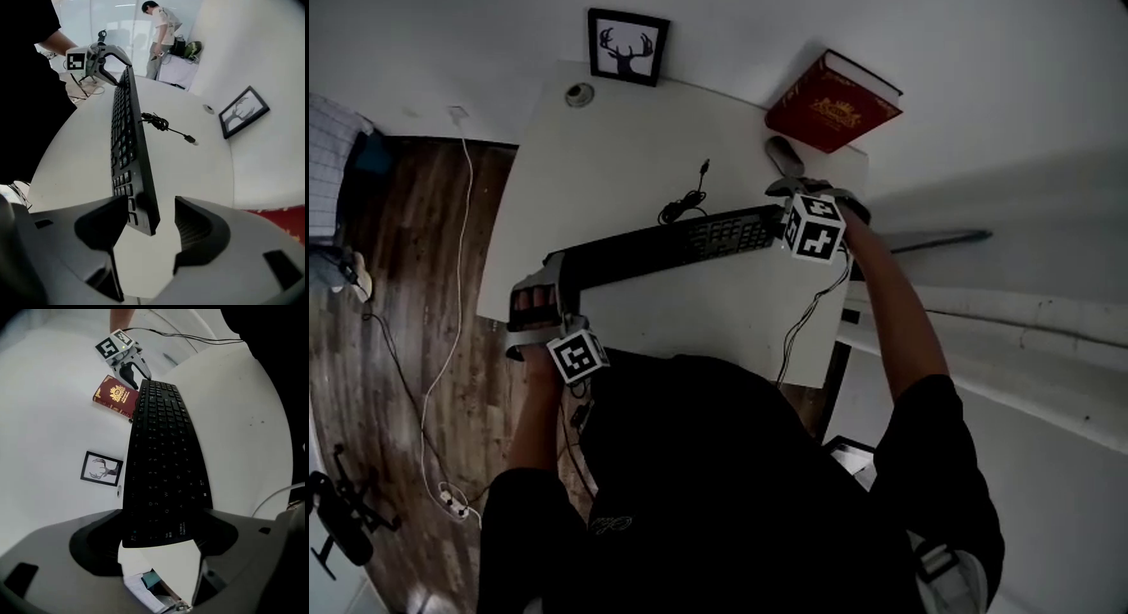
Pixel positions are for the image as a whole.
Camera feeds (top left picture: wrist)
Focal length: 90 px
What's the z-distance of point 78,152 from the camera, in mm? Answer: Estimated at 207 millimeters.
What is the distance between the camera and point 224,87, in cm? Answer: Point 224,87 sits about 40 centimeters away.
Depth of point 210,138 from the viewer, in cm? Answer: That's 30 centimeters.
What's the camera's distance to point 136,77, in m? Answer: 0.41 meters.
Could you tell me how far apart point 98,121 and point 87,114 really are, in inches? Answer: My estimate is 2 inches.
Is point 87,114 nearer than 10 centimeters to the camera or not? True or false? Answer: false
